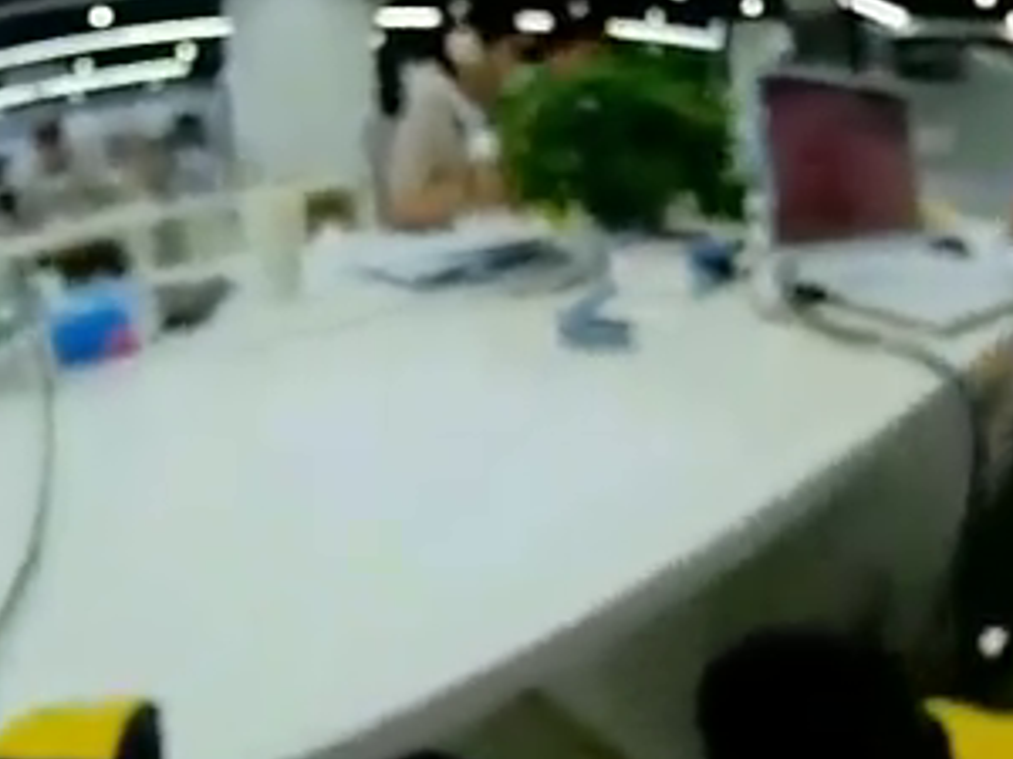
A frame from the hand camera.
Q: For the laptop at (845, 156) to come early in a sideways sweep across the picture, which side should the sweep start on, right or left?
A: right
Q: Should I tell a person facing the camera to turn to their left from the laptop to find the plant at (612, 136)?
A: no
